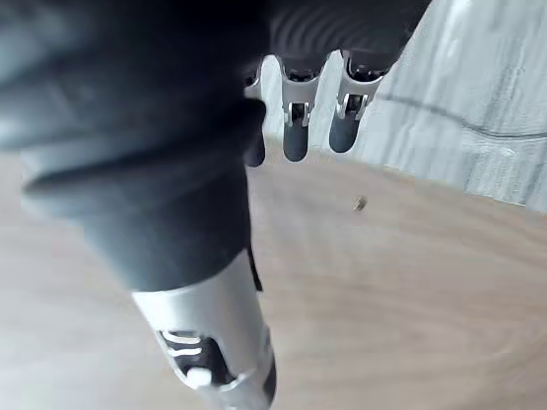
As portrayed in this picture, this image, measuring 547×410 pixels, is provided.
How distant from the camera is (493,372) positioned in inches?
10.13

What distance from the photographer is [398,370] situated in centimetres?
22.1

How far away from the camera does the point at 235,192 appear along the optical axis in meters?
0.060

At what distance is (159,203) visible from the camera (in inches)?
1.97

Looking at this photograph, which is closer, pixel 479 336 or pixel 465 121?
pixel 479 336

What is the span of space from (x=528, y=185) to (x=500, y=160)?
0.294 feet

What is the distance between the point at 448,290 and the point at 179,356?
0.788 feet

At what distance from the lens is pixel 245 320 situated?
0.221ft

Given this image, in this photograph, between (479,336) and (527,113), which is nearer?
(479,336)

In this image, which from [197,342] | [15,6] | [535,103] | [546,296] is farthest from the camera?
[535,103]

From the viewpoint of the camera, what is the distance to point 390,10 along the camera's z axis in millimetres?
67

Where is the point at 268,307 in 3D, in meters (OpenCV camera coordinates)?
(-0.003, 0.063, 0.181)

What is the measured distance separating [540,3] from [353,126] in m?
0.846

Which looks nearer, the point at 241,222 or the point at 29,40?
the point at 29,40

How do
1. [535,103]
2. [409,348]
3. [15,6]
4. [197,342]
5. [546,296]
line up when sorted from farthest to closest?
[535,103]
[546,296]
[409,348]
[197,342]
[15,6]

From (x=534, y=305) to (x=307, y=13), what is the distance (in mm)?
345

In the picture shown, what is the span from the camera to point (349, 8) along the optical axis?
6.4 cm

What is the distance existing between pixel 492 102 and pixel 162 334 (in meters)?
0.919

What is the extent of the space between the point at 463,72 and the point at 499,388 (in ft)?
2.656

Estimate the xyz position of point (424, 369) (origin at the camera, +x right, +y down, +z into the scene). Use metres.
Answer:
(0.117, 0.127, 0.230)

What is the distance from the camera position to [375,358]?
8.38 inches

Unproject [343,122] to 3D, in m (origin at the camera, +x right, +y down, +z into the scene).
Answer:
(0.036, -0.042, 0.160)

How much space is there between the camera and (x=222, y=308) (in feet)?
0.202
